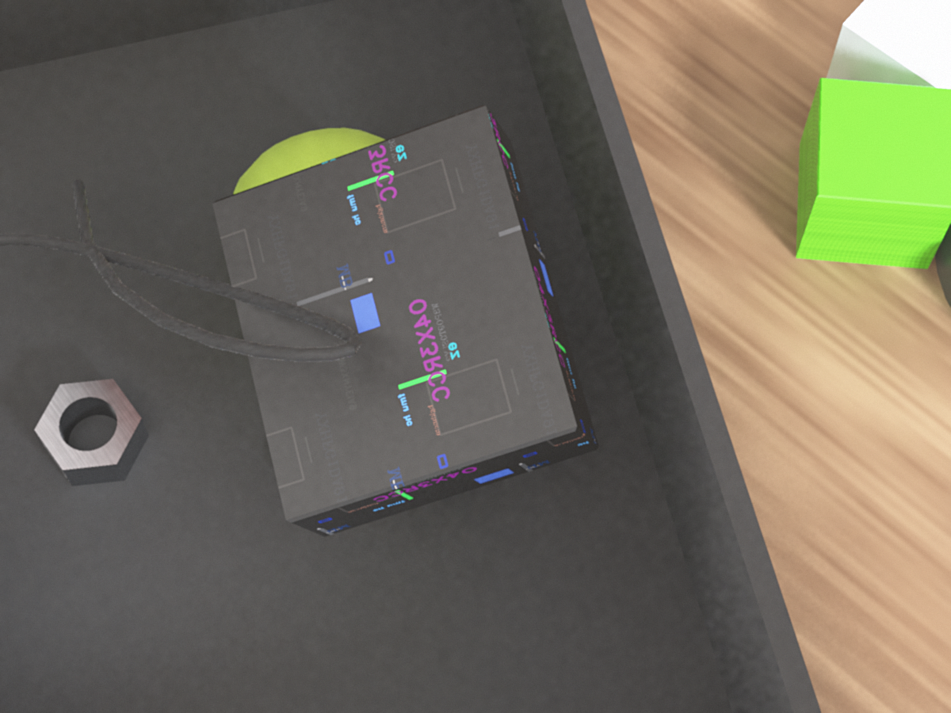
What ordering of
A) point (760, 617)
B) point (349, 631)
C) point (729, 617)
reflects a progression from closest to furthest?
point (760, 617)
point (729, 617)
point (349, 631)

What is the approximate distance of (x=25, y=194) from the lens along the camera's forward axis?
1.877 feet

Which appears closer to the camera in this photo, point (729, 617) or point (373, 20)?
point (729, 617)

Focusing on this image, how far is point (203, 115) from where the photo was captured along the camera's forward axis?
0.583 metres

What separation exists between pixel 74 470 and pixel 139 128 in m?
0.117

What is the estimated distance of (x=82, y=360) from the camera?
0.550 meters

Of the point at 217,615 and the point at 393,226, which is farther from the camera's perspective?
the point at 217,615

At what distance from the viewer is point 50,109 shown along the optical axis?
1.916ft

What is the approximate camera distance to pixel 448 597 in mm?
522

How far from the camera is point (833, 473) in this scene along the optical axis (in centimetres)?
53.9

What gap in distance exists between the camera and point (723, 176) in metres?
0.578

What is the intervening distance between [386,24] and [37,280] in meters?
0.135

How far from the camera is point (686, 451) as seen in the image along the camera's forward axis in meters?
0.488

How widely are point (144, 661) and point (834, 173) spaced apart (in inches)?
9.20

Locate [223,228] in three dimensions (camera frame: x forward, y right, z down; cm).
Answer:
(47.9, -6.3, -3.2)

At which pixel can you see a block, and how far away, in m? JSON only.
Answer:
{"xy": [875, 173], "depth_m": 0.533}

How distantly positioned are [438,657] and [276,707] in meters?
0.046

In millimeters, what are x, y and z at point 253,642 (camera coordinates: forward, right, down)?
(516, -60, 78)
